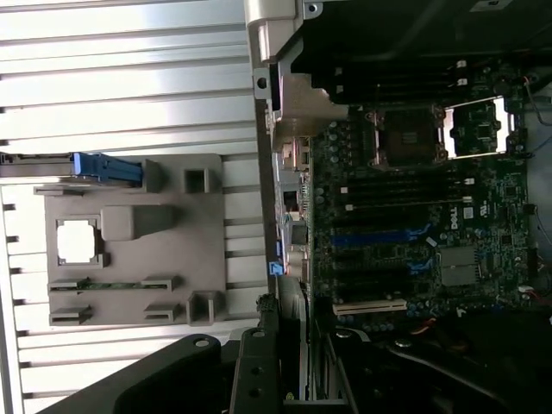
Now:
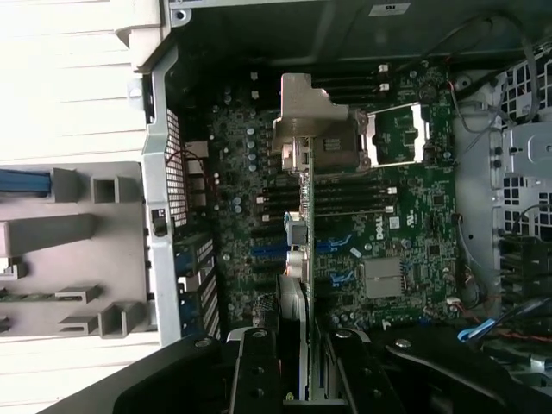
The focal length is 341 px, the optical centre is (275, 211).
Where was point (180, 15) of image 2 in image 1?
[312, 9]
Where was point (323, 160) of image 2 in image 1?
[401, 153]
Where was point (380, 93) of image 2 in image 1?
[458, 88]
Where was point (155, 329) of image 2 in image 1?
[236, 318]
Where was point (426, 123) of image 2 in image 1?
[510, 115]
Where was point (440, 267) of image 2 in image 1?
[512, 256]
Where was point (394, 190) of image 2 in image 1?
[472, 181]
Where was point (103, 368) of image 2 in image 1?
hidden
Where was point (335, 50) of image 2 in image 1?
[418, 46]
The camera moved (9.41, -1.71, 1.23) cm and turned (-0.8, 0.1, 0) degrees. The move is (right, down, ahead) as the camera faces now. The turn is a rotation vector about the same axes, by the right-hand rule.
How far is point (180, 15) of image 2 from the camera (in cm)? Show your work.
In image 1: (312, 9)
Lens distortion: small
Without the rotation = (312, 9) rotated by (0.8, -0.1, 0) degrees = (312, 3)
Parallax in x = 312 − 180 = 132 px
Pixels from centre = 312 − 275 = 37 px
Depth = (focal length × move right − pixels from centre × move ahead) / parallax = (341 × 9.41 − 37 × 1.23) / 132 = (3208.81 − 45.51) / 132 = 3163.3 / 132 = 24.0 cm
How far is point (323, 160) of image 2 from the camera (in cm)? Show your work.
In image 1: (401, 153)
Lens distortion: small
Without the rotation = (401, 153) rotated by (0.8, -0.1, 0) degrees = (401, 148)
Parallax in x = 401 − 323 = 78 px
Pixels from centre = 401 − 275 = 126 px
Depth = (focal length × move right − pixels from centre × move ahead) / parallax = (341 × 9.41 − 126 × 1.23) / 78 = (3208.81 − 154.98) / 78 = 3053.83 / 78 = 39.2 cm
